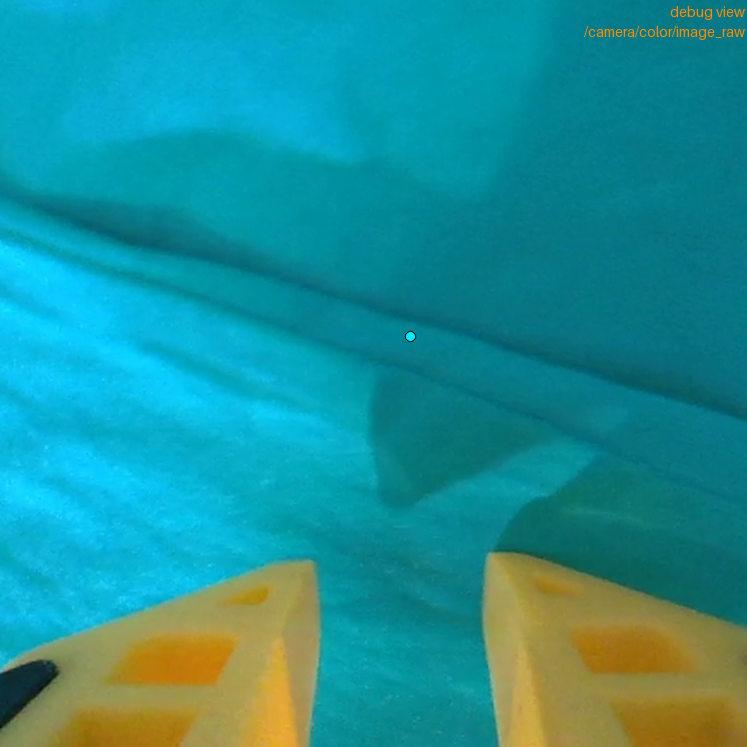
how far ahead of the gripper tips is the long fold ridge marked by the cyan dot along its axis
Approximately 1.0 centimetres.

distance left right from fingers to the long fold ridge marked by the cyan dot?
Right 0.1 centimetres.

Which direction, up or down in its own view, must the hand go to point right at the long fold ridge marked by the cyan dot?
Up.

